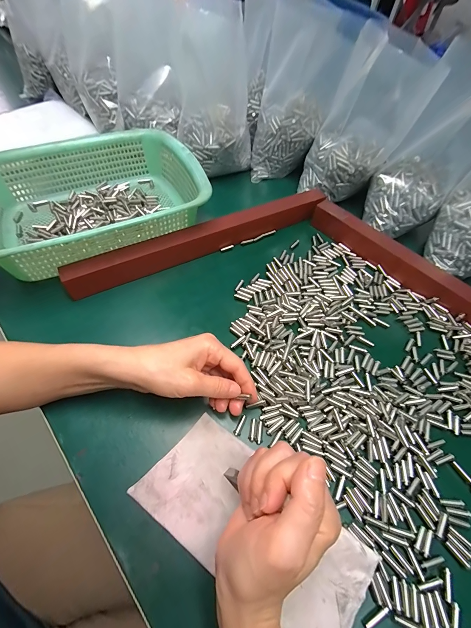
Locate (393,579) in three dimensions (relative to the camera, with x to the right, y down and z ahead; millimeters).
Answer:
(122, 205, 217)

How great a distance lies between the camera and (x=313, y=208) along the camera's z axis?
1.462 ft

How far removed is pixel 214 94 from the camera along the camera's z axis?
476 millimetres

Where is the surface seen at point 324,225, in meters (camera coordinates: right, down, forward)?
(0.142, -0.140, 0.447)

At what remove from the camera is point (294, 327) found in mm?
350

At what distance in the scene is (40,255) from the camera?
1.048 feet

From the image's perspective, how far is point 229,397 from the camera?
0.266 meters

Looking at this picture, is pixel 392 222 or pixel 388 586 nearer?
pixel 388 586

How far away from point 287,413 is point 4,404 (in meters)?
0.269

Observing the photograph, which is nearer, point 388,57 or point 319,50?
point 388,57

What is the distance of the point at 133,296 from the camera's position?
1.214ft

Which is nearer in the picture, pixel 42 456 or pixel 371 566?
pixel 371 566

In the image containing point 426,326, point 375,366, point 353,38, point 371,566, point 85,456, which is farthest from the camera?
point 353,38

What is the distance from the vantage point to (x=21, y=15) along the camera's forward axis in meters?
0.563

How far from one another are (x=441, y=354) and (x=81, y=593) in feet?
1.574

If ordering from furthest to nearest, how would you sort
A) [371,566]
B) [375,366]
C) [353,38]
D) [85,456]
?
[353,38] → [375,366] → [85,456] → [371,566]

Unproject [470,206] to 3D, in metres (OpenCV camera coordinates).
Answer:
(0.300, -0.137, 0.359)

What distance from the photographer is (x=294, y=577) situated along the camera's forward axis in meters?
0.147

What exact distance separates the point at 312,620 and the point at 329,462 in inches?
4.19

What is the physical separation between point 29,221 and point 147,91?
0.970ft

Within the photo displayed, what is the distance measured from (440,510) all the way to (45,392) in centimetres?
36.9

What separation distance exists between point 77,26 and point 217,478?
79.1 cm

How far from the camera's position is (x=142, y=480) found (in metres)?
0.247
